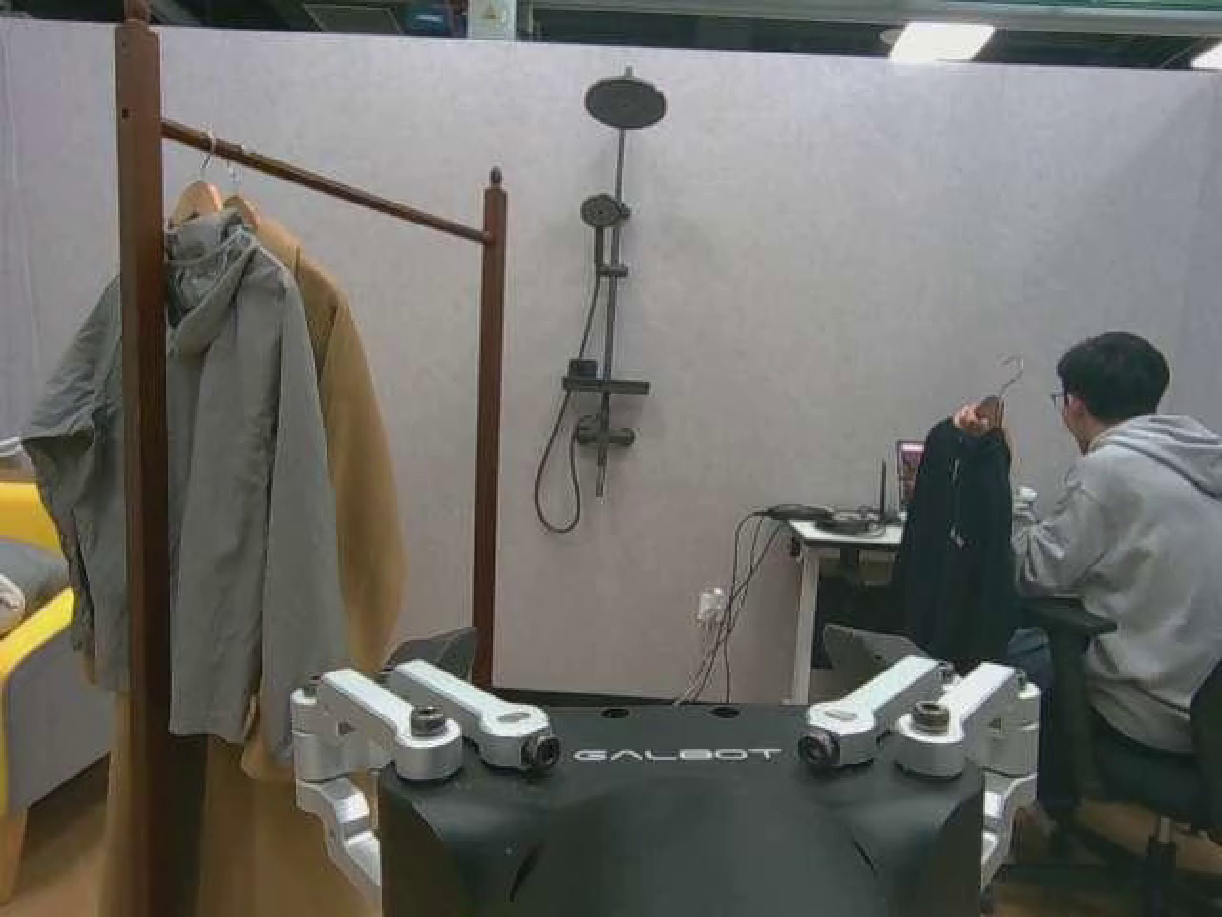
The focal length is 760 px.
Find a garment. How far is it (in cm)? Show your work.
Pixel: (955, 545)
Endpoints: (902, 537), (1011, 532)
Size in the image = √((1011 - 902)² + (537 - 532)²) = 109 px
Real size ≈ 24.1 cm
Depth = focal length × real size / size in the image = 760 × 24.1 / 109 = 168.0 cm
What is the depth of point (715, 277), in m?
2.46
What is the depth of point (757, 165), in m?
2.42
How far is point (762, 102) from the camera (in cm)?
239.4
